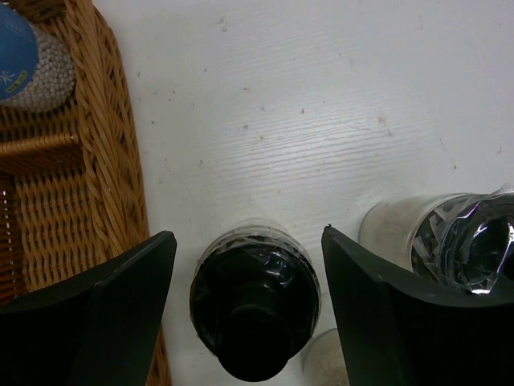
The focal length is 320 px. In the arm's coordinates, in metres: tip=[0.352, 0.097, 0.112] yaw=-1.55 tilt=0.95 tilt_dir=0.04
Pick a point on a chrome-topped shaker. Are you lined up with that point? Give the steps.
Chrome-topped shaker: pixel (474, 250)
Where the gripper would land if it went straight down: (247, 236)
Error right in the image ≈ 0.097 m
Error up in the image ≈ -0.006 m
Image right, in the arm's axes = (cos(yaw), sin(yaw)) = (cos(-1.55), sin(-1.55)) = (0.021, -1.000)
Image up, in the arm's axes = (-sin(yaw), cos(yaw)) = (1.000, 0.021)
Move = error right × image right + error up × image up = 0.097 × (0.021, -1.000) + (-0.006) × (1.000, 0.021) = (-0.004, -0.097) m
Target = tip + move = (0.352, 0.097) + (-0.004, -0.097) = (0.348, 0.000) m
Distance to move = √((-0.004)² + (-0.097)²) = 0.097 m
Lined up (within 0.02 m)? 0.097 ≥ 0.02, so no
